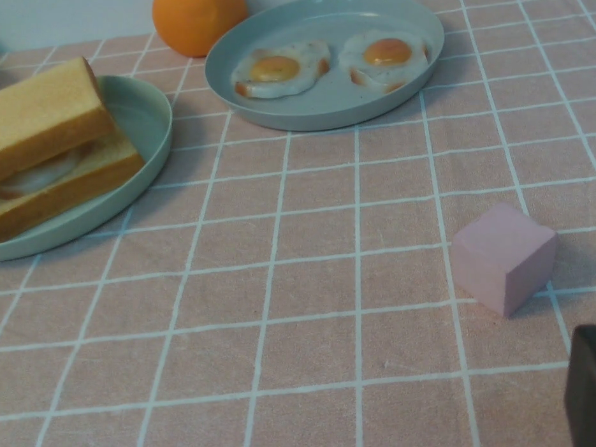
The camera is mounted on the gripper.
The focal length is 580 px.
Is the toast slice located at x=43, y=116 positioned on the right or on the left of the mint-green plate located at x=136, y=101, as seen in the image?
Left.
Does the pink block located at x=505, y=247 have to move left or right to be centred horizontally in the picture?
Left.
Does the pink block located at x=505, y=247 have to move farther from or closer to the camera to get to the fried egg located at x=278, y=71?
Farther.
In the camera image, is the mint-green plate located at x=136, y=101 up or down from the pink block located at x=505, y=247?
Up.
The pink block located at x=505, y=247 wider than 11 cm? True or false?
False.
